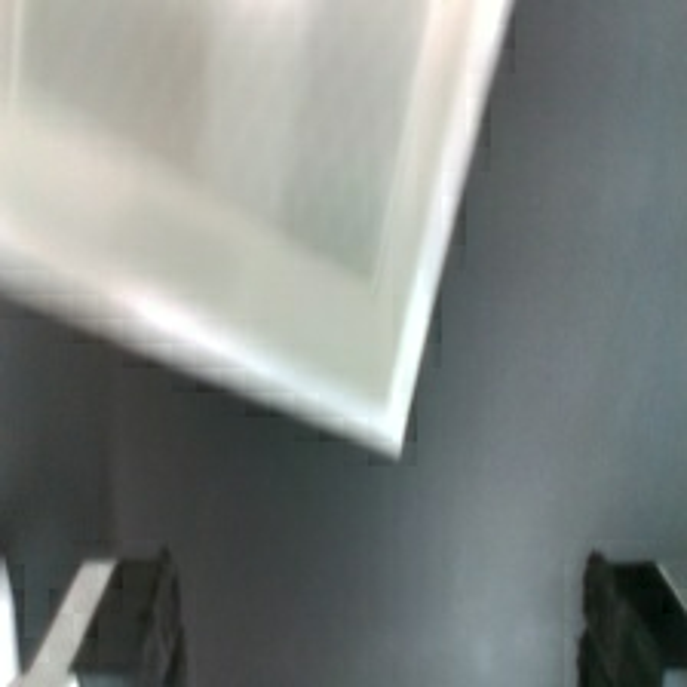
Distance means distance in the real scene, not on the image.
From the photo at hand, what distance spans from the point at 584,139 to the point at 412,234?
48 mm

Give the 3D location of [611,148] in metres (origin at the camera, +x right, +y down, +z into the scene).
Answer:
(0.071, -0.029, 0.131)

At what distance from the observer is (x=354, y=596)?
16.3 cm

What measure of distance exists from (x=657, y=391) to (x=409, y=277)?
7.9cm

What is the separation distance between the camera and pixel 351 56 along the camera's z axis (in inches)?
4.88

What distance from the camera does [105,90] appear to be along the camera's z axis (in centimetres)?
12.5

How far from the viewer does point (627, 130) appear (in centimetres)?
13.0

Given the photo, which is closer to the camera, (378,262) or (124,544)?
(378,262)

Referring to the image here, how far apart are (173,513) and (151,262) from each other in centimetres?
4.7

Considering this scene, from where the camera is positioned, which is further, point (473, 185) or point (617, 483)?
point (617, 483)

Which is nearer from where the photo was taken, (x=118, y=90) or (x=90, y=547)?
(x=118, y=90)

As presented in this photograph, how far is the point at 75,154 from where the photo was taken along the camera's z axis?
0.129 metres

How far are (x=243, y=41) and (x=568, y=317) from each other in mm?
100

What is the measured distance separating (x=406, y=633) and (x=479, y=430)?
0.049 m

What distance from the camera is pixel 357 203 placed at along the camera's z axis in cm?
13.3

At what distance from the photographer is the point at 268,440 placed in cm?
14.9

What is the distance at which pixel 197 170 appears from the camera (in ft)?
0.427

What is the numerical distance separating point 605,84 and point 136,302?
0.433ft

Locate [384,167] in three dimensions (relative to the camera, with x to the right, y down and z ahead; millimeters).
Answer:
(10, -26, 131)

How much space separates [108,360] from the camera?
142mm

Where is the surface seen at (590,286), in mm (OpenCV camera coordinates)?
(69, -8, 140)
